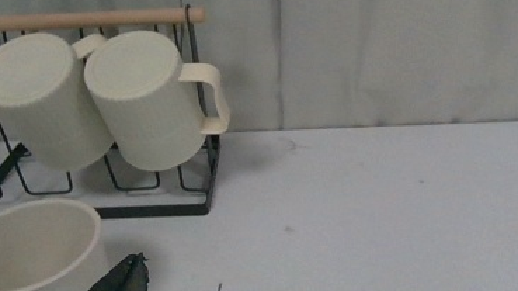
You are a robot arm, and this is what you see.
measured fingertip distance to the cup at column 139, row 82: 13.9 in.
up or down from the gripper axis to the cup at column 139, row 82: Down.
